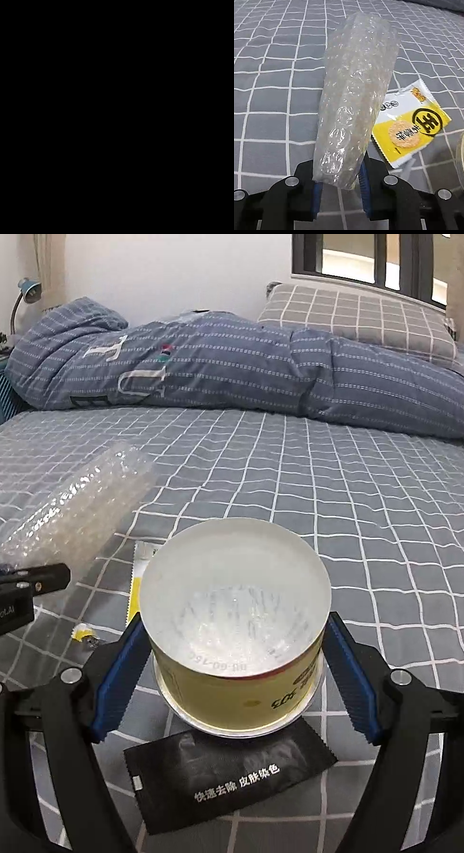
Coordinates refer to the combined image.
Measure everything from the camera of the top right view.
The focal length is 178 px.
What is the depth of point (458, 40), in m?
0.425
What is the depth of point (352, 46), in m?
0.113
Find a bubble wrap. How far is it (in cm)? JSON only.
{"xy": [356, 96], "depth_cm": 9.4}
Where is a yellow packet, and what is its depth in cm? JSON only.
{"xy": [411, 128], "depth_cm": 19.6}
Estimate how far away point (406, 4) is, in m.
0.547
